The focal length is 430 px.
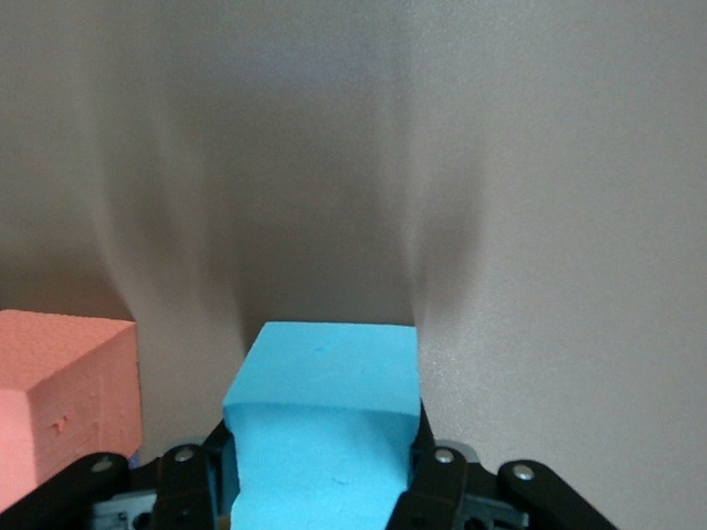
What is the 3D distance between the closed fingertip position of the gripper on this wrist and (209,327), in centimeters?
6.6

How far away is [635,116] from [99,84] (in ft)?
0.638

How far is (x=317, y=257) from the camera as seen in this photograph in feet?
0.556

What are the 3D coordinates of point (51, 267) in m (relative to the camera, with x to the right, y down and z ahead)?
(-0.128, -0.001, 0.178)

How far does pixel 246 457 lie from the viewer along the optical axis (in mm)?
127

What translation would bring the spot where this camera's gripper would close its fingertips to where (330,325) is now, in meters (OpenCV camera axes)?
(0.000, -0.040, 0.008)

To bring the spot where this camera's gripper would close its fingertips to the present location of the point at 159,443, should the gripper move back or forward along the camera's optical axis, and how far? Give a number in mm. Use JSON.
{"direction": "forward", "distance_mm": 33}

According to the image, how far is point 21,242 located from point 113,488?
0.126 meters

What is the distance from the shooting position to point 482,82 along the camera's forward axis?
0.490 ft

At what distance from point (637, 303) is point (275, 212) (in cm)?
14.6

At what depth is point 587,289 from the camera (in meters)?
0.166

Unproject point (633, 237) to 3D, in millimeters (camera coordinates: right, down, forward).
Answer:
(104, -12, 160)

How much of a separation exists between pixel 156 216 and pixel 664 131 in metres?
0.191

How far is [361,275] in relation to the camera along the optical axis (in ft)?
0.558

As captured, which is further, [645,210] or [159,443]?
[159,443]

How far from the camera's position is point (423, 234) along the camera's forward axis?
6.47 inches

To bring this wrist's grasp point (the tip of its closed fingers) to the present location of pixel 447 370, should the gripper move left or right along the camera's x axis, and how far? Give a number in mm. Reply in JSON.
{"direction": "right", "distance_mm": 48}

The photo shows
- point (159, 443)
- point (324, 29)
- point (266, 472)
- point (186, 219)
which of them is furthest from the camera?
point (159, 443)

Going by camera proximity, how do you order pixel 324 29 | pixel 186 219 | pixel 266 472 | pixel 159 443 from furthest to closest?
pixel 159 443 > pixel 186 219 > pixel 324 29 > pixel 266 472

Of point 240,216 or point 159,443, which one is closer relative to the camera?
point 240,216

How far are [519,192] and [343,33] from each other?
8.5 cm

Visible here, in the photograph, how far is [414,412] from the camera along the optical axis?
12.1 centimetres

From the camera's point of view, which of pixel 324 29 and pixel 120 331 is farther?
pixel 120 331

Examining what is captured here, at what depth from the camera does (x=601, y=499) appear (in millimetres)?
189

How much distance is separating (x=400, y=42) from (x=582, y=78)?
6.4cm

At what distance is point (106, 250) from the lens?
0.174m

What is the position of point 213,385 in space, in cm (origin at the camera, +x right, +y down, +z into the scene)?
(-6.3, 5.1, 18.7)
